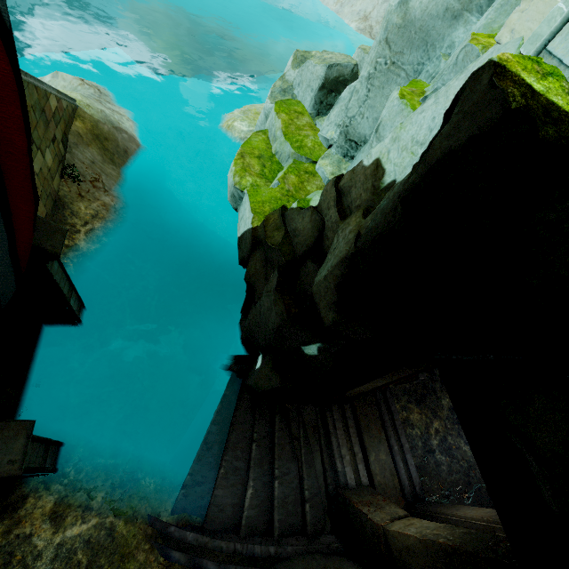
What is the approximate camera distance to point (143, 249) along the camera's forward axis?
9727 millimetres

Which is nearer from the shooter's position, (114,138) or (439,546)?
(439,546)

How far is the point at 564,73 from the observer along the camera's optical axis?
2.46m

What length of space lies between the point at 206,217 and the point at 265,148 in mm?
3564

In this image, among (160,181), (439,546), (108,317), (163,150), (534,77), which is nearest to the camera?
(534,77)

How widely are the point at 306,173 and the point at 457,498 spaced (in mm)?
9507

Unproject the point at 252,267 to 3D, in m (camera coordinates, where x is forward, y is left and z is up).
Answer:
(7.98, 0.91, 0.49)

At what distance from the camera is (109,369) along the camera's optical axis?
25.2 ft

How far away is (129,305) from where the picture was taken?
28.4 feet

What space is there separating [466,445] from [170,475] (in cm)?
737

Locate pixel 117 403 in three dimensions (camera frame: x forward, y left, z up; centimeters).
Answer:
(733, 430, -306)

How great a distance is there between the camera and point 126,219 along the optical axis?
988 centimetres

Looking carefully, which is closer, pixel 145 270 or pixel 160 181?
pixel 145 270

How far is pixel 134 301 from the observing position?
8.77 metres

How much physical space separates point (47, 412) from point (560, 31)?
10.4 meters

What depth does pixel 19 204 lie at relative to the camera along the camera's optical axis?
142 centimetres

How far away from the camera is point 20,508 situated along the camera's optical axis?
5.45m

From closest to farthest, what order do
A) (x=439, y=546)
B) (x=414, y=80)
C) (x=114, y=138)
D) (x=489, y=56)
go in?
(x=489, y=56)
(x=439, y=546)
(x=414, y=80)
(x=114, y=138)

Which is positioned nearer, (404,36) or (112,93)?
(404,36)

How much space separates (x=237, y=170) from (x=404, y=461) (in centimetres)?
916

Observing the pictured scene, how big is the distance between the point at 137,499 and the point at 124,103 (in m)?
15.2

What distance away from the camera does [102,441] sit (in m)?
6.70

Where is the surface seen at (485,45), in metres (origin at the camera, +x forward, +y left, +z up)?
(4.71, -3.33, 3.95)
